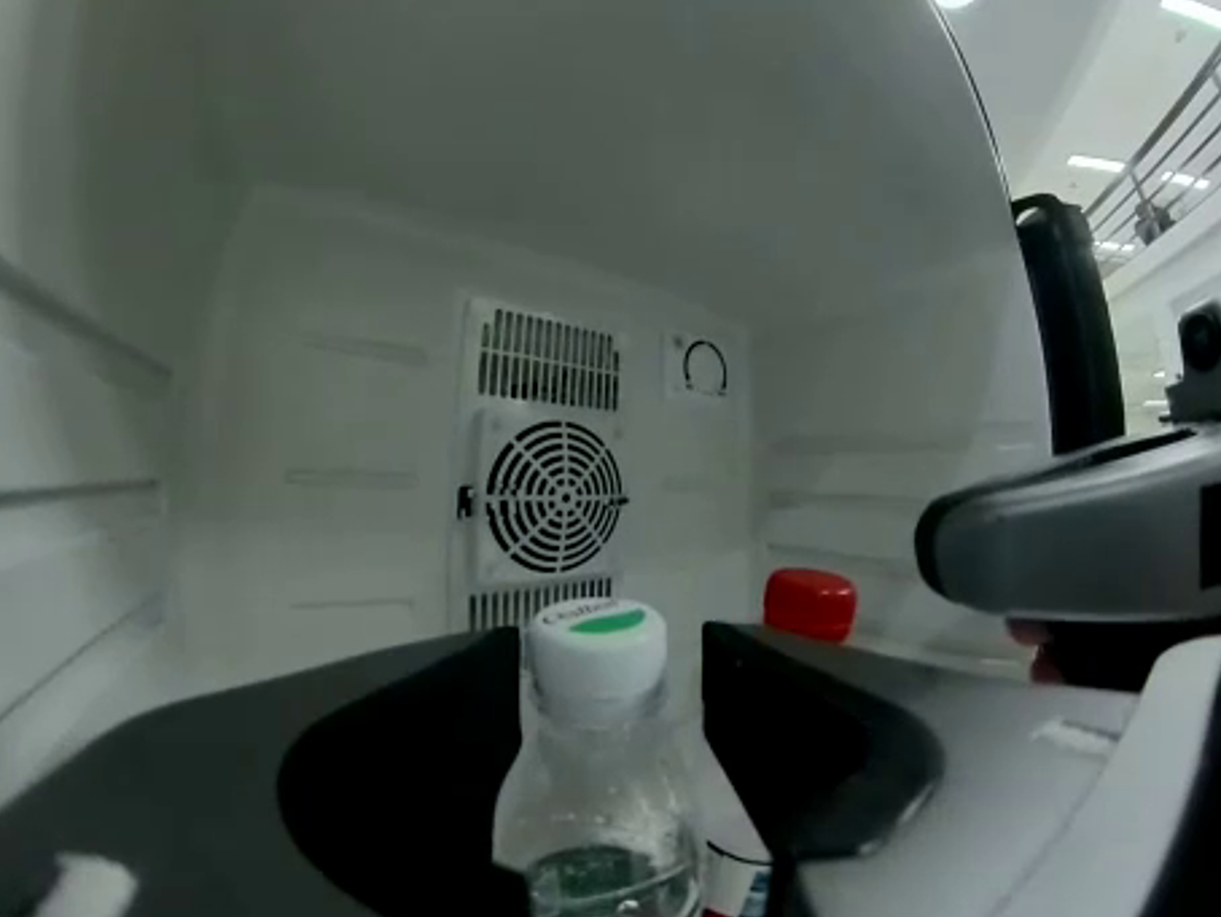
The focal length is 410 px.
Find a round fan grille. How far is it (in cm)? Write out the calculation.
Pixel: (555, 485)
Endpoints: (519, 564), (586, 432)
Span in pixels = sqrt((586 - 519)**2 + (564 - 432)**2) = 148 px
True span ~ 7.6 cm
Distance = focal length * true span / span in pixels = 410 * 7.6 / 148 = 21.1 cm
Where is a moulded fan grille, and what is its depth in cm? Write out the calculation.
Pixel: (555, 361)
Endpoints: (544, 401), (555, 321)
Span in pixels = sqrt((555 - 544)**2 + (401 - 321)**2) = 81 px
True span ~ 4.4 cm
Distance = focal length * true span / span in pixels = 410 * 4.4 / 81 = 22.3 cm
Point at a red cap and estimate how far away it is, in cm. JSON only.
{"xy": [805, 601], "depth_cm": 12.2}
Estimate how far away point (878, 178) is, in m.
0.15
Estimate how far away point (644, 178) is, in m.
0.16
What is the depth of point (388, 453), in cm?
16.6
